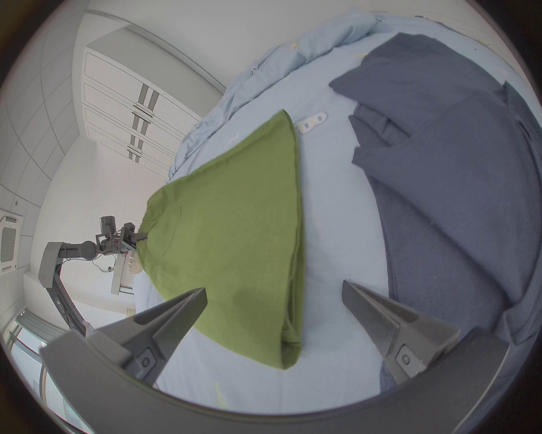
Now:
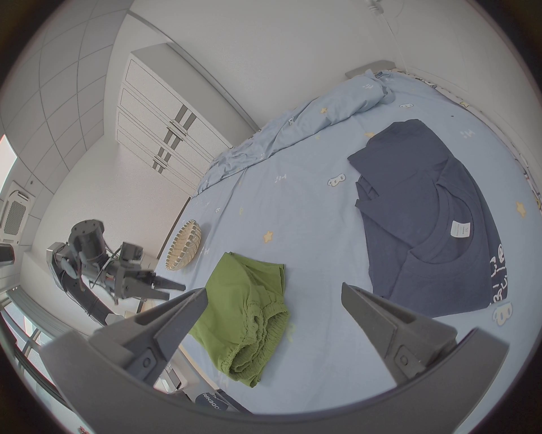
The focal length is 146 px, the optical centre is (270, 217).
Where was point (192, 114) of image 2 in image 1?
[155, 92]
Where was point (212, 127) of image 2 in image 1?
[177, 102]
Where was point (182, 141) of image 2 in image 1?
[150, 124]
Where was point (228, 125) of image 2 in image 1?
[197, 97]
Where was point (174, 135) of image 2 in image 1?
[141, 119]
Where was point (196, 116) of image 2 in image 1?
[159, 93]
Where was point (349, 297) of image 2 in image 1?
on the gripper
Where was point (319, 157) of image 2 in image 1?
[286, 98]
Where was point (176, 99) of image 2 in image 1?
[135, 79]
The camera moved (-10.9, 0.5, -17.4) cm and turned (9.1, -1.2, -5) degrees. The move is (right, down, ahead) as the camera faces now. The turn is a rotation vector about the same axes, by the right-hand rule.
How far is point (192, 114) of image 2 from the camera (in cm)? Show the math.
Same point in image 1: (155, 92)
Lens distortion: too large to triangulate
Depth ≈ 111.8 cm
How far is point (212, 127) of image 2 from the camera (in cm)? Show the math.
Same point in image 1: (177, 102)
Lens distortion: too large to triangulate
Depth ≈ 122.8 cm
